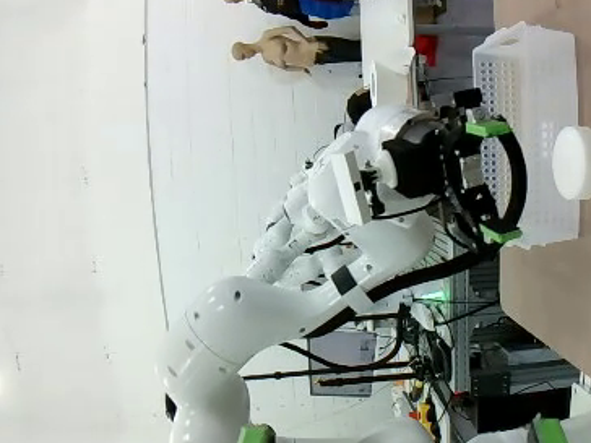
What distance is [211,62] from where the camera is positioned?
4.471 m

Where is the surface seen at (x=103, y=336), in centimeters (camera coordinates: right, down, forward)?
(-162.2, 91.6, 468.0)

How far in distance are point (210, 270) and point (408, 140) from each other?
4.188m

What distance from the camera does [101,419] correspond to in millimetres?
4749

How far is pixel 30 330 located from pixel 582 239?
4.835m

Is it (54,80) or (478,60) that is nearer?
(478,60)

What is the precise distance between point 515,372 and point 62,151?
3856mm

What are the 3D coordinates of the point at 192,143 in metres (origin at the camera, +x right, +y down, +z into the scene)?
(-0.809, -0.613, 4.542)

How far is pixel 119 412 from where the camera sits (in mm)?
4754

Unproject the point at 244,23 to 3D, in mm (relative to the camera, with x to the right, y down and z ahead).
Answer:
(-428, -1551, 4449)

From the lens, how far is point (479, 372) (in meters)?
1.905

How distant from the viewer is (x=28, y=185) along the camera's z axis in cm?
449.8

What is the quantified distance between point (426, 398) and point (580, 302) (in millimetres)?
1499

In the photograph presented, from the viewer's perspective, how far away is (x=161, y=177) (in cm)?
456.7

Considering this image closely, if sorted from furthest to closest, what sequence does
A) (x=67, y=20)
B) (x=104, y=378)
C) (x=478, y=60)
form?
(x=104, y=378) > (x=67, y=20) > (x=478, y=60)

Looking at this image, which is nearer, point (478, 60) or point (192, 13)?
point (478, 60)

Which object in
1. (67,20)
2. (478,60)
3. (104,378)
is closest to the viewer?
(478,60)

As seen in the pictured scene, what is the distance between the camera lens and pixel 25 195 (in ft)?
14.793

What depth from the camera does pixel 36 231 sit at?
14.929 feet

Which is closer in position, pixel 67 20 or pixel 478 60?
pixel 478 60

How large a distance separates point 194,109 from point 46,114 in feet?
4.015

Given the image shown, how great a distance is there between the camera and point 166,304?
4.682 metres

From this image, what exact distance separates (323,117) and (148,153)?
1.394 metres
